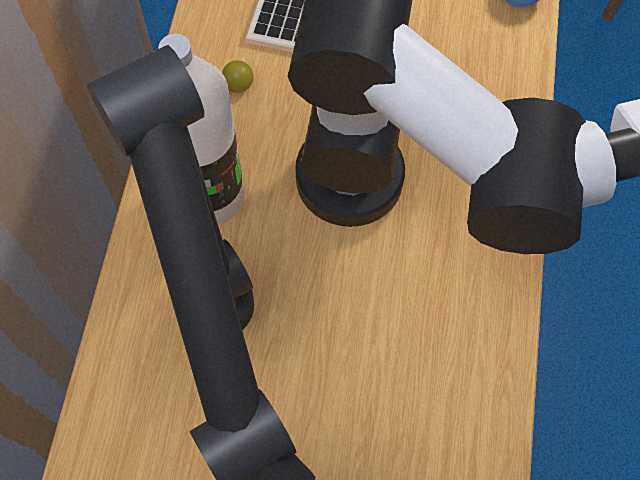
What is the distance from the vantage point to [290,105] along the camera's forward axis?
3.766 feet

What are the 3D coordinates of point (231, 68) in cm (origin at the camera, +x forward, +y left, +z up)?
(112.0, 11.6, 22.4)

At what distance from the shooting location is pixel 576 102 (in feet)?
6.979

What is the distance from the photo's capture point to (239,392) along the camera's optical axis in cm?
70.3

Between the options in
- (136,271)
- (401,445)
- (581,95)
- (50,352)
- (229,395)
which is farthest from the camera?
(581,95)

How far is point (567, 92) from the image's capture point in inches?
84.20

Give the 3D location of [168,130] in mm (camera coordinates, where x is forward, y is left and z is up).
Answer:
(662, 117, 85)

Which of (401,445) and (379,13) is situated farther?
(401,445)

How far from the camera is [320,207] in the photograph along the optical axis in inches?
41.40

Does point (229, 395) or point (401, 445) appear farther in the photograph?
point (401, 445)

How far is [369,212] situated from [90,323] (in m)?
0.361

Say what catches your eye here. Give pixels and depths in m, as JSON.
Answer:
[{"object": "ball", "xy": [238, 76], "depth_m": 1.119}]

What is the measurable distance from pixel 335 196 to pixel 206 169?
184 millimetres

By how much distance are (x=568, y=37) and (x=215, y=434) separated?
180.0cm

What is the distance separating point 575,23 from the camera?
2224 millimetres

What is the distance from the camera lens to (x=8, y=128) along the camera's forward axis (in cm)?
123.3

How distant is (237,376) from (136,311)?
14.26 inches

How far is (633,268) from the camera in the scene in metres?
1.950
